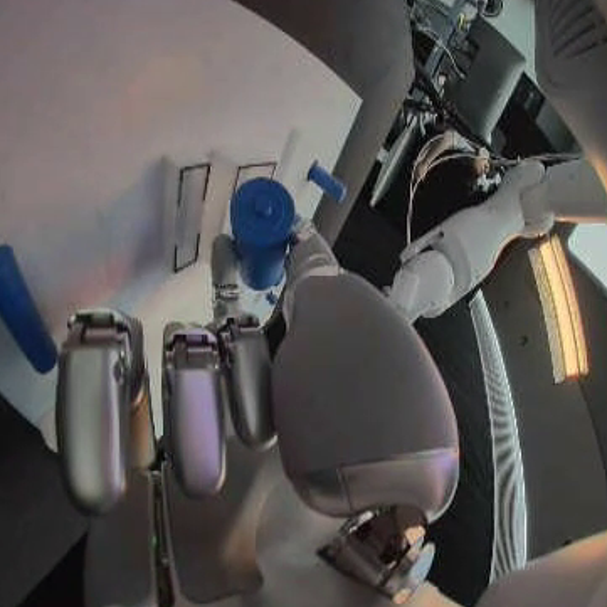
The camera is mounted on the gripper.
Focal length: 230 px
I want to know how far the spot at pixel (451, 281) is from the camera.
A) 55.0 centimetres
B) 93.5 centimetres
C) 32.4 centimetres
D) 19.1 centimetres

C

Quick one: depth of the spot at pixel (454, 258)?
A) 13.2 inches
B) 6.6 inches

A

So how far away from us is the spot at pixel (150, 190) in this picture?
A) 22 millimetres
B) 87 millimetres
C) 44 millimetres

B

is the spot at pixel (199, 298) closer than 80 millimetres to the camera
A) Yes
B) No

B

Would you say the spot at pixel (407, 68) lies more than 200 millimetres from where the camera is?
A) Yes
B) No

A

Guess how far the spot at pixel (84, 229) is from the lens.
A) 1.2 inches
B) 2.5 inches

B

